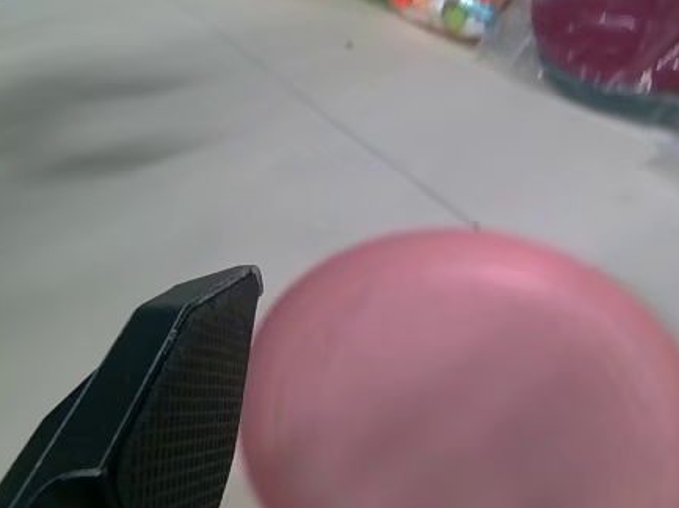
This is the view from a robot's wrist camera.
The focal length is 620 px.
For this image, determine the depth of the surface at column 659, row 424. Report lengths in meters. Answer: Roughly 0.240m from the viewpoint.
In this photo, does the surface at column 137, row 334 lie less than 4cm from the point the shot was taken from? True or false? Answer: false
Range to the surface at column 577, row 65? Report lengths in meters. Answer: Approximately 0.453m.
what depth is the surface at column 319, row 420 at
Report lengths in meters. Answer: 0.246m or so.
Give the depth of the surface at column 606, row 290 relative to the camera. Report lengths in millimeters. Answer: 287mm.
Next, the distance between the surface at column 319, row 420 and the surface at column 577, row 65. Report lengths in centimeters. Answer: I'd say 34.9cm.
